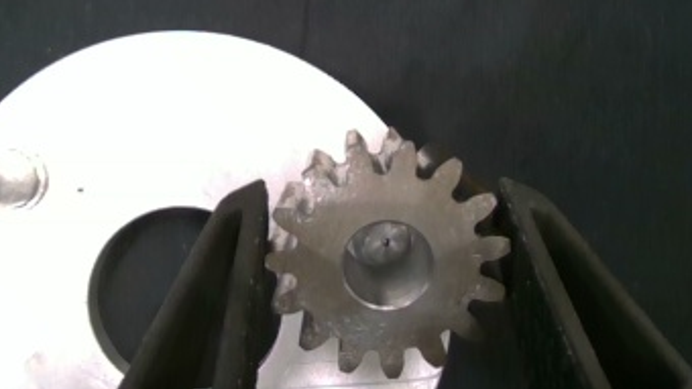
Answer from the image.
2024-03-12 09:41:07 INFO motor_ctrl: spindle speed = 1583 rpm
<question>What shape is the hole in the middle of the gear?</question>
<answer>The hole in the middle of the gear is round.</answer>
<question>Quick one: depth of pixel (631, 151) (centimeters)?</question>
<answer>Around 17.4 cm.</answer>
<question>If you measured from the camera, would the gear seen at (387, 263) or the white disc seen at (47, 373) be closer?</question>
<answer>The gear.</answer>
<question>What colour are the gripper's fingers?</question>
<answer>The gripper's fingers are black.</answer>
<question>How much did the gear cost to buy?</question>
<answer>I can't tell the gear's price from a photo.</answer>
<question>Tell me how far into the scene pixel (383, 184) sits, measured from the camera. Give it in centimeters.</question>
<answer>Around 10.6 cm.</answer>
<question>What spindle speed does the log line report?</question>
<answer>The log line reports a spindle speed of 1583 rpm.</answer>
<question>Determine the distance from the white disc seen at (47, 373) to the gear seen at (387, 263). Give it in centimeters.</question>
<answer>Around 10.6 cm.</answer>
